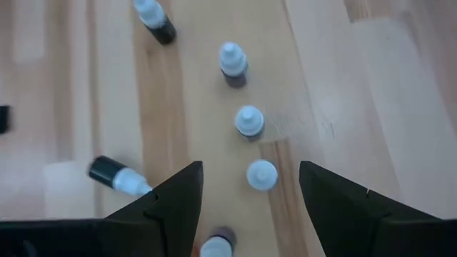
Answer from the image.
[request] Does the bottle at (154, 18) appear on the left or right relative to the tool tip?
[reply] left
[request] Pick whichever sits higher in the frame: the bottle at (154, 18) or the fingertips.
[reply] the bottle at (154, 18)
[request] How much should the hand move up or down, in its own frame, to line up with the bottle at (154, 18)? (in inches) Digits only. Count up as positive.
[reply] 2.8
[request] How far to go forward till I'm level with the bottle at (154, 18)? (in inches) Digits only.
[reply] 3.4
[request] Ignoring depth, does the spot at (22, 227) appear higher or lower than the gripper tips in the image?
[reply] lower
